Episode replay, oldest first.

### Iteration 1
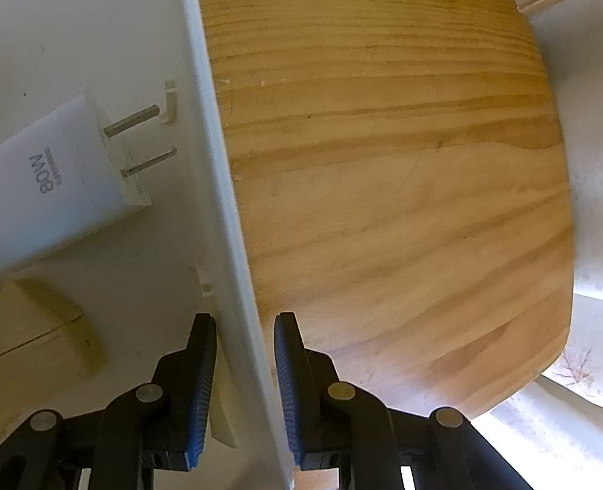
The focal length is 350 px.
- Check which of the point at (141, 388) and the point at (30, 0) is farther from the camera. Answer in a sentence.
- It's the point at (30, 0).
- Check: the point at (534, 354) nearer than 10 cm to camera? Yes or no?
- no

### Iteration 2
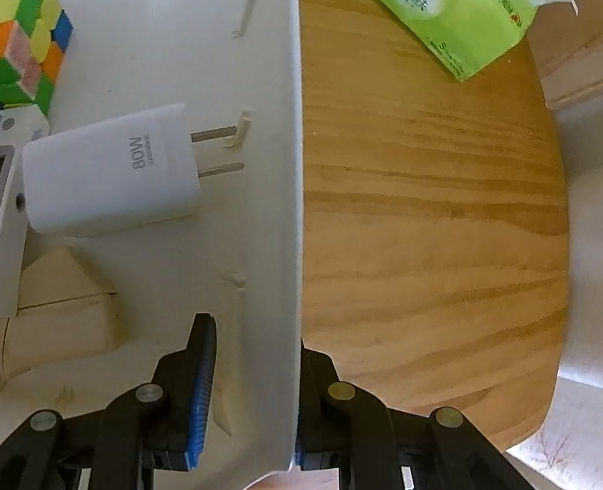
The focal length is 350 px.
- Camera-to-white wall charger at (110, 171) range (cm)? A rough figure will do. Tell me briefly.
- Maybe 9 cm.
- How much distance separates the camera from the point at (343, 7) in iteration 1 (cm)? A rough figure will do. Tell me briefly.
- Roughly 14 cm from the viewpoint.
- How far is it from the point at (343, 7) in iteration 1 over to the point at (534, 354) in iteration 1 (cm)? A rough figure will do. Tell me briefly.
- Somewhere around 24 cm.
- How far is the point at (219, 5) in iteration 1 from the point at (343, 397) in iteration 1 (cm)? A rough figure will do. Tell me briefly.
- Close to 15 cm.
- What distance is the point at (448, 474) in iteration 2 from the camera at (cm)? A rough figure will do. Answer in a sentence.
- It's roughly 6 cm from the lens.
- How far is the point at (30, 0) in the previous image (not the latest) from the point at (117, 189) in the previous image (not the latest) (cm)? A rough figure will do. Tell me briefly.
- Roughly 12 cm.
